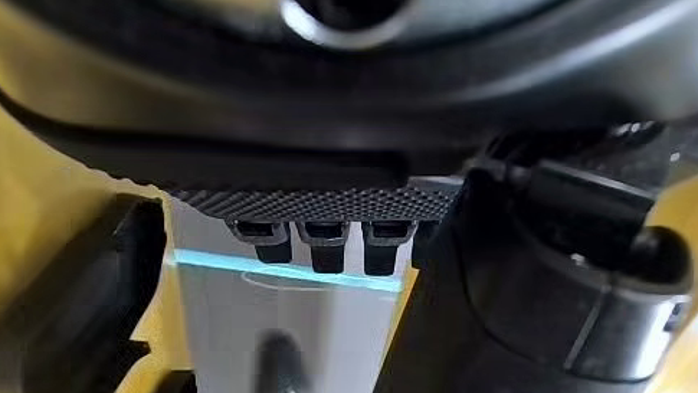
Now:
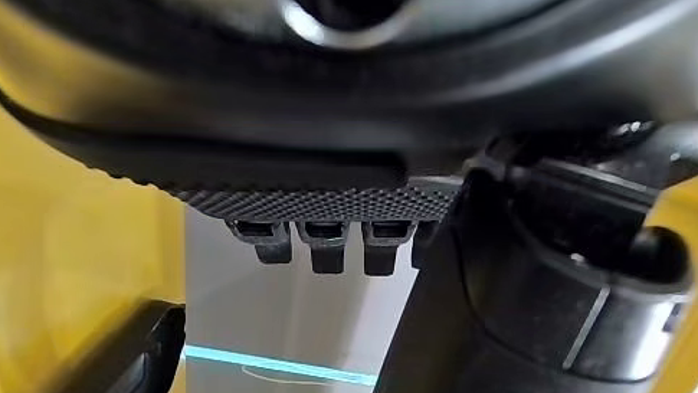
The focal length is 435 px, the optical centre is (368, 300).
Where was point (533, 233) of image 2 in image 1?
on the gripper
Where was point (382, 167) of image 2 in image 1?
on the gripper
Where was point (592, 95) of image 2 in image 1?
on the gripper
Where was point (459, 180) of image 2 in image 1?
on the gripper
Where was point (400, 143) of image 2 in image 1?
on the gripper
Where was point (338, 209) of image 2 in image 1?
on the gripper
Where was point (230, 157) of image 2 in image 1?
on the gripper
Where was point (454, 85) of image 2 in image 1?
on the gripper
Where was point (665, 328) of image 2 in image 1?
on the gripper
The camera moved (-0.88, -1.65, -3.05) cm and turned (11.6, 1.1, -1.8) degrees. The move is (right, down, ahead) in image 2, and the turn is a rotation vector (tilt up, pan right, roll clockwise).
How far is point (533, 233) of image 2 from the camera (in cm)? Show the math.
In image 1: it moves with the camera, so can't triangulate
Depth ≈ 6.0 cm
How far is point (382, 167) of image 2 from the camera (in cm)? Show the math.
In image 1: it moves with the camera, so can't triangulate
Depth ≈ 6.4 cm
